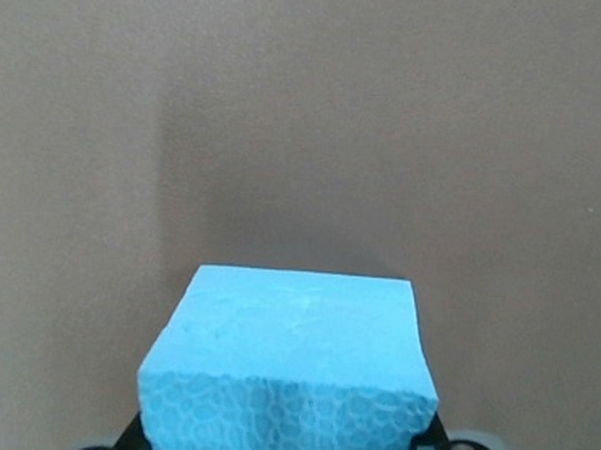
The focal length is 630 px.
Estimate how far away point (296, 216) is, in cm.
17.5
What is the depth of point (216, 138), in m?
0.171
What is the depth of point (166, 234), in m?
0.175
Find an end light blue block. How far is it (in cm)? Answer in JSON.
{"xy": [288, 389], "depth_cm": 11.8}
